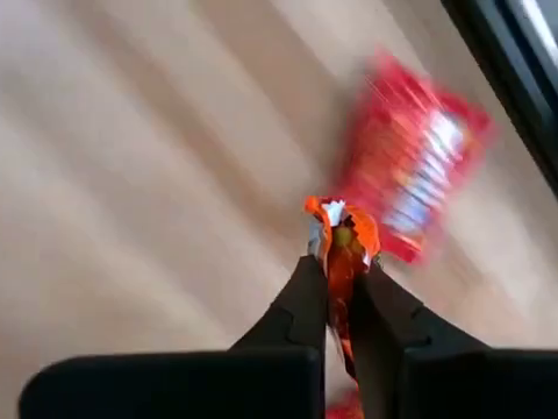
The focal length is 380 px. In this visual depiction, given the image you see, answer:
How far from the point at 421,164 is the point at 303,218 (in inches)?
2.42

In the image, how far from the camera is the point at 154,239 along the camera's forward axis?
173 mm

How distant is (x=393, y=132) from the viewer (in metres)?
0.168

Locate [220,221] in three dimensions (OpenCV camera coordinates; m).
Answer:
(-0.027, 0.006, 0.176)

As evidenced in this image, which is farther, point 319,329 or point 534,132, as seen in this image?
point 534,132

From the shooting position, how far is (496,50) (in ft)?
0.564

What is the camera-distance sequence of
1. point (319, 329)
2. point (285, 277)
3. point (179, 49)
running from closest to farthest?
point (319, 329) → point (179, 49) → point (285, 277)

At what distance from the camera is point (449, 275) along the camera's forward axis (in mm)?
197

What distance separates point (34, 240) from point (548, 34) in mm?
253

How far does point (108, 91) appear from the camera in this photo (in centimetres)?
16.1

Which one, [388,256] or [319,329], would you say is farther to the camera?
[388,256]

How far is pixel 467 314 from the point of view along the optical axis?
0.203 metres

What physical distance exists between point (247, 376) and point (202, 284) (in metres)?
0.149

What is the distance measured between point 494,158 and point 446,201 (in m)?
0.035

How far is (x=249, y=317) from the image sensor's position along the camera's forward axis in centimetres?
18.5

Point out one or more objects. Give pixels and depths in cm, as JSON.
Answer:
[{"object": "small orange candy packet", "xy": [337, 234], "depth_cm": 9.7}, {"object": "red candy packet", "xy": [416, 175], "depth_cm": 17.6}]

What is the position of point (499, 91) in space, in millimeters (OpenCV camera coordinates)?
(112, -60, 182)

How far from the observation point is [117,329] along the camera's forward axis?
0.176 m
